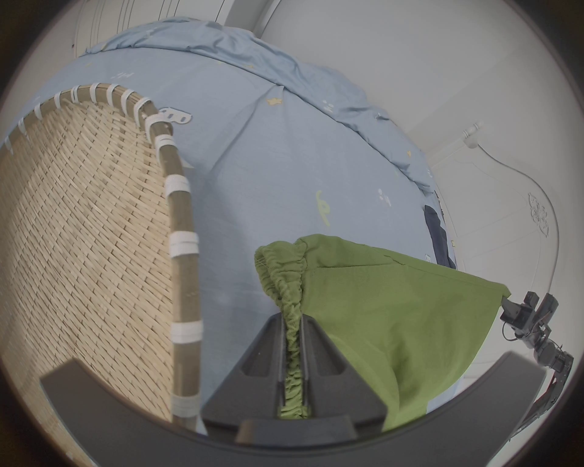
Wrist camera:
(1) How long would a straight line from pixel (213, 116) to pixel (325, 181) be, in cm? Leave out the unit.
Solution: 18.5
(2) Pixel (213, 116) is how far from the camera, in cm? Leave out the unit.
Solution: 17.1
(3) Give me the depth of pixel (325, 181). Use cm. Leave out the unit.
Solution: 22.7
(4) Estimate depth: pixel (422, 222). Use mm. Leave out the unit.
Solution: 418
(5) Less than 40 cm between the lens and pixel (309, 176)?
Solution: yes
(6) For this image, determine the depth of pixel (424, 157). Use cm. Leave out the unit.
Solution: 63.4
